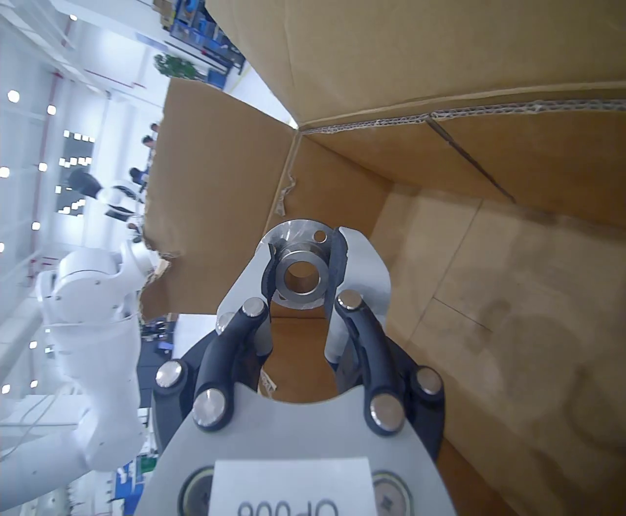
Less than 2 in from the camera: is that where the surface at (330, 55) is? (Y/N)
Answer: N
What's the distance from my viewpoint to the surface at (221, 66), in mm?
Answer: The surface at (221, 66) appears at a camera distance of 4546 mm.
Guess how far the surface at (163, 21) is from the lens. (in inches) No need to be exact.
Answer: Relative to the camera, the surface at (163, 21) sits at a depth of 144 in.
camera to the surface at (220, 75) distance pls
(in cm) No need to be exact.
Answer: The z-distance from the camera to the surface at (220, 75) is 466 cm.
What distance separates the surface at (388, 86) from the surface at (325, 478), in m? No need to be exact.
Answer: Measured in 3D, the distance from the surface at (388, 86) to the surface at (325, 478) is 0.15 m.
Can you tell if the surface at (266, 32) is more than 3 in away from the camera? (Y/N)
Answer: Y
